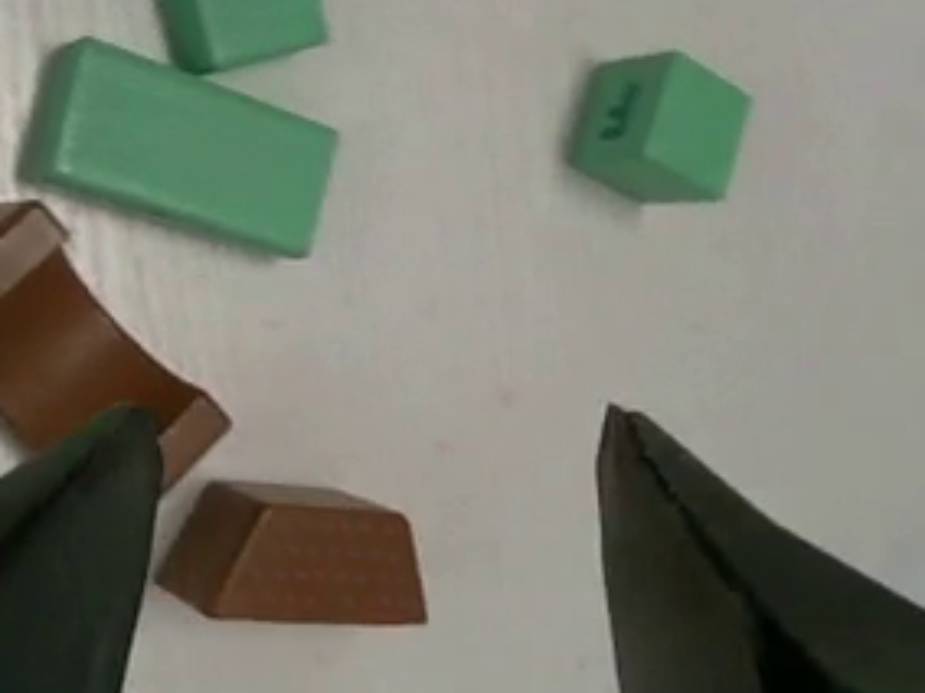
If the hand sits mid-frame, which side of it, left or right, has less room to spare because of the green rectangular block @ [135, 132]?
left
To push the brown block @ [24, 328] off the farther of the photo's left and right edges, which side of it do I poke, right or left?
left
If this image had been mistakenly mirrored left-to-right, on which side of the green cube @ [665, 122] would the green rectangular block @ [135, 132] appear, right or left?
right
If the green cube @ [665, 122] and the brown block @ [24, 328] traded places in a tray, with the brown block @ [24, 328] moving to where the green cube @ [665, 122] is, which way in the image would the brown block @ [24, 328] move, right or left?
right
